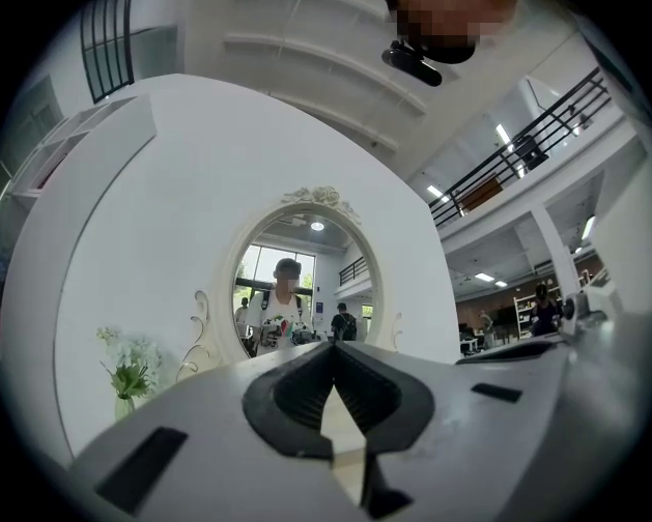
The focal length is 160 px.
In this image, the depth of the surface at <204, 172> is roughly 446 mm.
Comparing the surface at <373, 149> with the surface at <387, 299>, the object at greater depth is the surface at <373, 149>.
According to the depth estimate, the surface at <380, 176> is 908 mm from the camera.
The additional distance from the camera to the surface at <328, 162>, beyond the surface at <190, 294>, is 414 mm.
